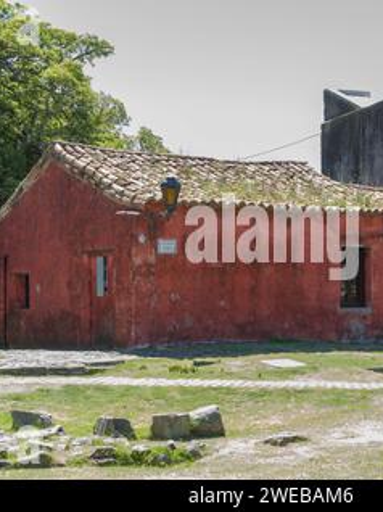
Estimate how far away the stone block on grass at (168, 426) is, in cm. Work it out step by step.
Edges: (150, 427), (191, 427)
True span ≈ 39.4 cm
Apparent span = 191 − 150 = 41 px
Focal length ≈ 910 px
Distance = focal length × true span ÷ apparent span = 910 × 39.4 ÷ 41 = 874.5 cm
